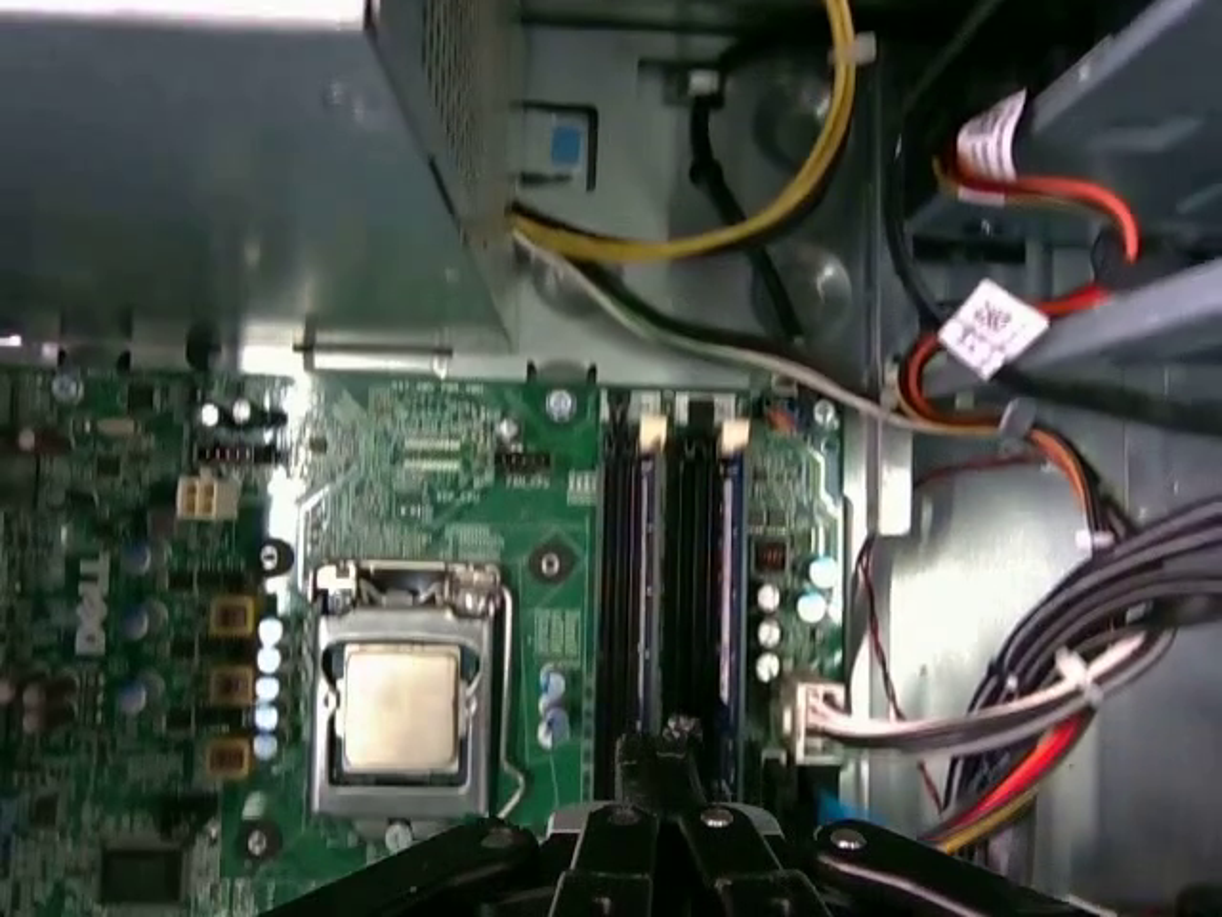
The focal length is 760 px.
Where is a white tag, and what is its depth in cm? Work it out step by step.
Pixel: (995, 325)
Opposite edges: (962, 304), (1020, 353)
Apparent span = sqrt((1020 - 962)^2 + (353 - 304)^2) = 76 px
Real span ≈ 1.4 cm
Depth = focal length * real span / apparent span = 760 * 1.4 / 76 = 14.0 cm
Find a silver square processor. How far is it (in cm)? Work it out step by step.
Pixel: (401, 692)
Opposite edges: (399, 644), (399, 772)
Apparent span = 772 - 644 = 128 px
Real span ≈ 3.3 cm
Depth = focal length * real span / apparent span = 760 * 3.3 / 128 = 19.6 cm
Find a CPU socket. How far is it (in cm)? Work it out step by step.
Pixel: (401, 744)
Opposite edges: (407, 819), (410, 563)
Apparent span = sqrt((410 - 407)^2 + (819 - 563)^2) = 256 px
Real span ≈ 6.6 cm
Depth = focal length * real span / apparent span = 760 * 6.6 / 256 = 19.6 cm
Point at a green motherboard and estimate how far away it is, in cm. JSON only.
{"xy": [312, 631], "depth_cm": 19.9}
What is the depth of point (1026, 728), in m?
0.154
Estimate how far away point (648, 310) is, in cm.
20.1
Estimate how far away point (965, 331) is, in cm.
14.7
